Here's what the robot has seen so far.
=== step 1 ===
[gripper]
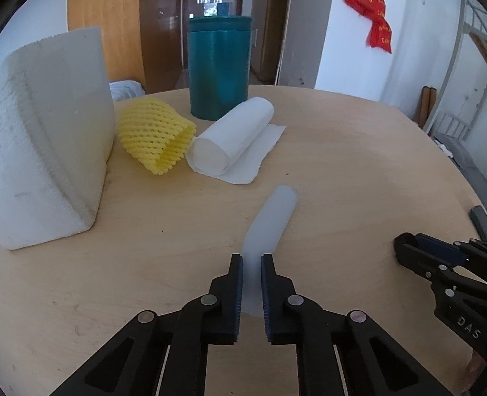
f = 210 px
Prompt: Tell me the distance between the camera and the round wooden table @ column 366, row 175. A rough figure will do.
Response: 0.20 m

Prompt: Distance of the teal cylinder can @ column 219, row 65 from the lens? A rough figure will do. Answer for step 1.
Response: 0.21 m

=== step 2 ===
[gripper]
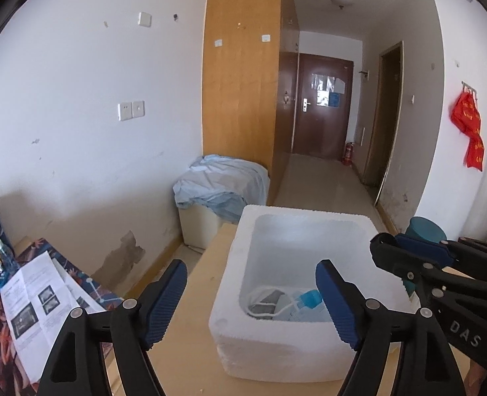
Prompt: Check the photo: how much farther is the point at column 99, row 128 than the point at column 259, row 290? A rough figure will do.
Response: 0.39 m

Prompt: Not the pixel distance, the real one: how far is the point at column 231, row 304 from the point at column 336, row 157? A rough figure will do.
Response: 4.04 m

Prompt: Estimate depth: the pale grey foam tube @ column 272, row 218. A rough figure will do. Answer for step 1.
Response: 0.15 m

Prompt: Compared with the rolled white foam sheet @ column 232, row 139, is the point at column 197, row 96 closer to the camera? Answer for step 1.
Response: no

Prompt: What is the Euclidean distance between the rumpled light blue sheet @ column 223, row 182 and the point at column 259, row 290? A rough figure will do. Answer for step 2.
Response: 1.04 m

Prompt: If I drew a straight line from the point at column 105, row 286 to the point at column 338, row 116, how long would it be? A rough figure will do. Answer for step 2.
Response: 4.01 m

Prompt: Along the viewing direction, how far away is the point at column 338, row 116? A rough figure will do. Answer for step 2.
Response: 3.28 m

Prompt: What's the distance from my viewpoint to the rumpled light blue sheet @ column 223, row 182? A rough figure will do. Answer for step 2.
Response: 1.29 m

